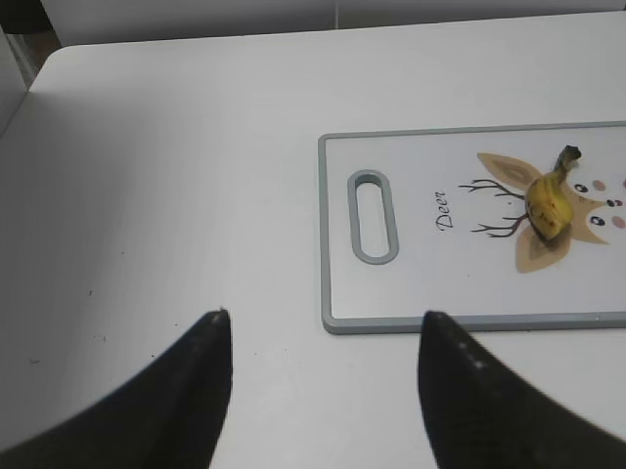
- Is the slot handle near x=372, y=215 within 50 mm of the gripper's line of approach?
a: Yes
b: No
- b: No
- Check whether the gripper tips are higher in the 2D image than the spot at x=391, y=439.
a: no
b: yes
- b: yes
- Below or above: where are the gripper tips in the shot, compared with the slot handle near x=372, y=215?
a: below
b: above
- a: below
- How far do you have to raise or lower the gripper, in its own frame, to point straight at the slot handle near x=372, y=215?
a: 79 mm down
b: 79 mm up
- a: 79 mm down
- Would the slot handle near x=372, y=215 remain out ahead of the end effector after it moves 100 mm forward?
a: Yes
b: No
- a: Yes
